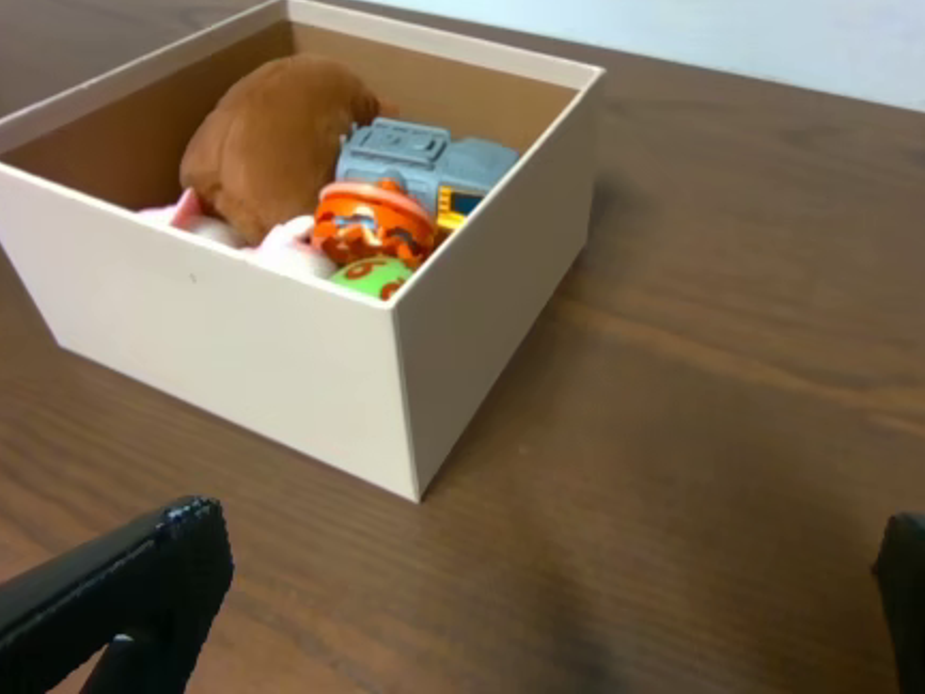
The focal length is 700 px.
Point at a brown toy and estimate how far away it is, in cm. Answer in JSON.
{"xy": [261, 152], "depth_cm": 30.2}
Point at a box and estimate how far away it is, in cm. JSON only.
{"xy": [351, 374], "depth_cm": 22.4}
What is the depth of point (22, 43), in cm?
54.2
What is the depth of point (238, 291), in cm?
21.9
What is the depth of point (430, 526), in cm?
25.8
